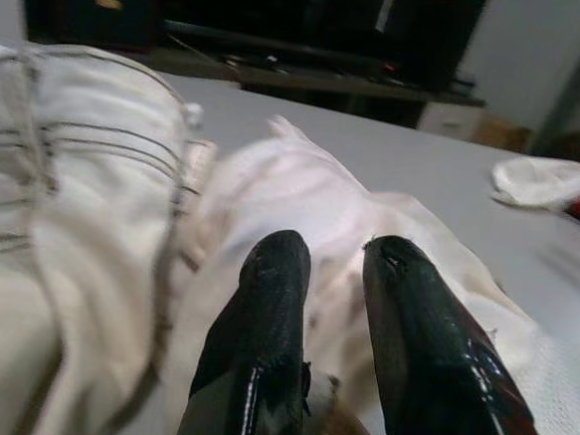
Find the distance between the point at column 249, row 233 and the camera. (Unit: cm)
From the lens, the point at column 249, row 233 is about 14.3 centimetres away.
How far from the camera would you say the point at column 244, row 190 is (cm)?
The z-distance from the camera to the point at column 244, row 190 is 16.9 centimetres.
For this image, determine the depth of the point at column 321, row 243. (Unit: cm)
The depth at the point at column 321, row 243 is 13.7 centimetres.
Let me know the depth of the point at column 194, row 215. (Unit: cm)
Along the camera's viewing axis, the point at column 194, row 215 is 16.6 centimetres out.
